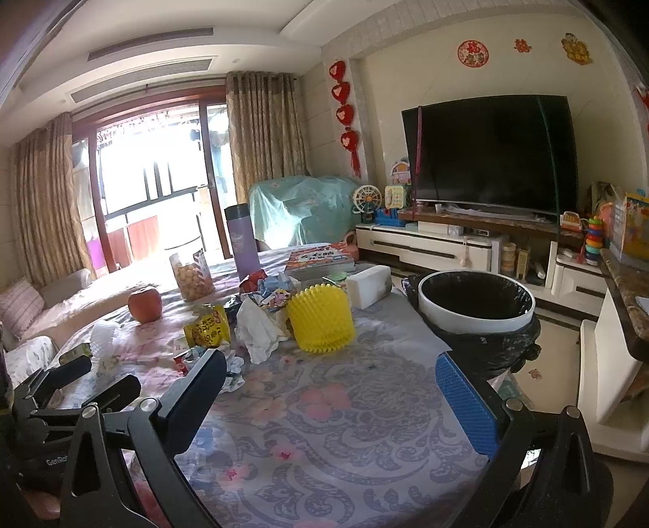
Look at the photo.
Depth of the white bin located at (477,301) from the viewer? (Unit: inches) 16.4 inches.
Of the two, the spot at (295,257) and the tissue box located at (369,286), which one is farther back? The spot at (295,257).
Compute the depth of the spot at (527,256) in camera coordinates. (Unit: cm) 105.3 centimetres.
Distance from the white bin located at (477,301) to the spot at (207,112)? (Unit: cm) 304.7 centimetres.
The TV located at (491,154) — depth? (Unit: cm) 111.1 centimetres.
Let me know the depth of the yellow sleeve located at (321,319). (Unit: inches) 12.1 inches.
